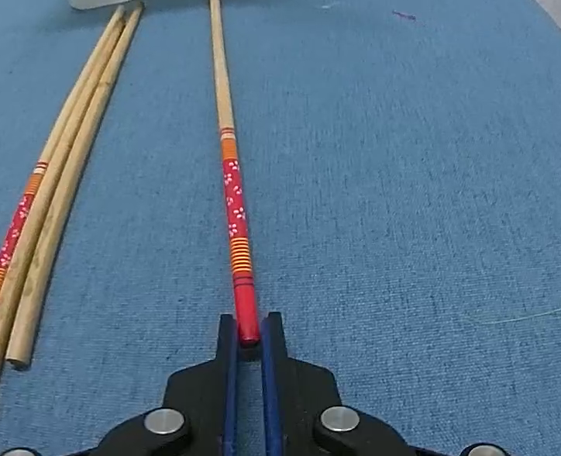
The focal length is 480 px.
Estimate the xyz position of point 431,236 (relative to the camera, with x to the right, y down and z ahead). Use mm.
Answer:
(48, 3, 145)

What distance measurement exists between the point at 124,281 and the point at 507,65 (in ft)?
0.629

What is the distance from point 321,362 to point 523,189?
94 mm

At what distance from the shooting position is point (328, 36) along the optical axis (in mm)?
226

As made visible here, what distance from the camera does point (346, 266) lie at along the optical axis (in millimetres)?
141

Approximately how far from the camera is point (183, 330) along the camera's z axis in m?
0.133

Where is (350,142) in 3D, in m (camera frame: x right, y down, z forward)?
(0.026, -0.032, 0.175)

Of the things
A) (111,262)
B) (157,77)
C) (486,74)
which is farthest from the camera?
(157,77)

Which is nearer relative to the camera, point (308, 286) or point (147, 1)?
point (308, 286)

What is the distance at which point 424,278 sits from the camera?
13.6 cm

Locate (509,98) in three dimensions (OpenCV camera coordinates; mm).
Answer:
(100, -54, 184)

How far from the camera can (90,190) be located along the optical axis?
0.174 metres

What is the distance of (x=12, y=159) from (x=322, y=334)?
0.161 m

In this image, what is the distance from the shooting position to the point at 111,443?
69mm

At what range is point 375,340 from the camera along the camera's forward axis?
0.126 meters

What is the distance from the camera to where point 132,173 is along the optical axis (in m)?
0.177

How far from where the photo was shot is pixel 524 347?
11.8 centimetres

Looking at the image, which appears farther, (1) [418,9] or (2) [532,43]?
(1) [418,9]

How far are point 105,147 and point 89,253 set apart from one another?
0.182 feet

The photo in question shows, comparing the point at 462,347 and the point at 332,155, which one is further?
the point at 332,155

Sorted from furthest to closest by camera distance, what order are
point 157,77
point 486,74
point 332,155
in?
point 157,77, point 486,74, point 332,155

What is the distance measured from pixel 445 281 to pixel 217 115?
0.371 feet

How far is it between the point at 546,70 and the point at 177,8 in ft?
0.705
